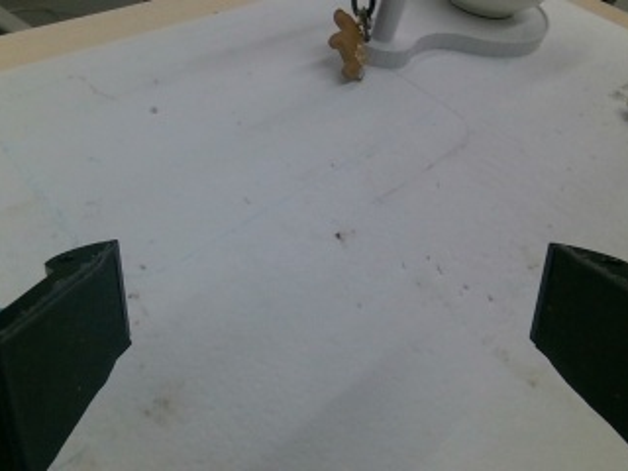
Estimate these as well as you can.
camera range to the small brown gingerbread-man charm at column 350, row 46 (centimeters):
33.6
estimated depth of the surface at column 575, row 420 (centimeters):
20.4
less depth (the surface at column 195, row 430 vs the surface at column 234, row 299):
surface at column 195, row 430
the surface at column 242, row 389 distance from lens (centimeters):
18.4
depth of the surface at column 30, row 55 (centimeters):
33.0
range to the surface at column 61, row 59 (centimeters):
30.3
